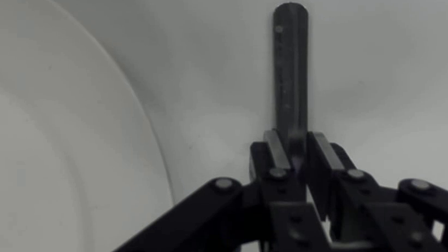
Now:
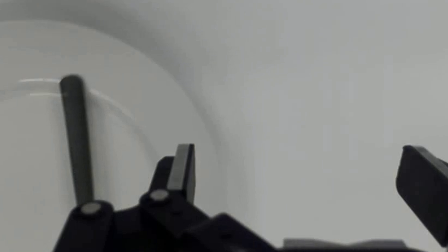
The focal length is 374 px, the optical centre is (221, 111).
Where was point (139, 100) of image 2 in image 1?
[59, 88]
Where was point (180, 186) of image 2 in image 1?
on the gripper
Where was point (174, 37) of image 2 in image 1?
out of view
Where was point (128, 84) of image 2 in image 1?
[43, 60]
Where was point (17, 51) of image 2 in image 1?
out of view
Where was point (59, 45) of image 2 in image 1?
out of view
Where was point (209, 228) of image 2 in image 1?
on the gripper
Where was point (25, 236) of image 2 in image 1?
out of view
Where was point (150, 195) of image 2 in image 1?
on the gripper
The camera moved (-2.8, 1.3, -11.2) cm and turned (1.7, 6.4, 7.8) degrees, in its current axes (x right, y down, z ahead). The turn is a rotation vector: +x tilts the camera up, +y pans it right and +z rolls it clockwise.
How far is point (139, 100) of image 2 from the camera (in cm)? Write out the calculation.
In image 1: (59, 88)
Lens distortion: small
Without the rotation = (59, 88) rotated by (-1.7, -6.4, -7.8) degrees = (6, 124)
Shift in x = 6 - 139 = -133 px
Pixels from centre = 6 - 221 = -215 px
Depth = (focal length × move right - pixels from centre × move ahead) / shift = (374 × (-2.8) - (-215) × (-11.2)) / (-133) = (-1047.2 - 2408) / (-133) = -3455.2 / (-133) = 26.0 cm
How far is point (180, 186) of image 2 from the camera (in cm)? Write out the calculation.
In image 1: it moves with the camera, so can't triangulate
Estimated depth ≈ 12.0 cm
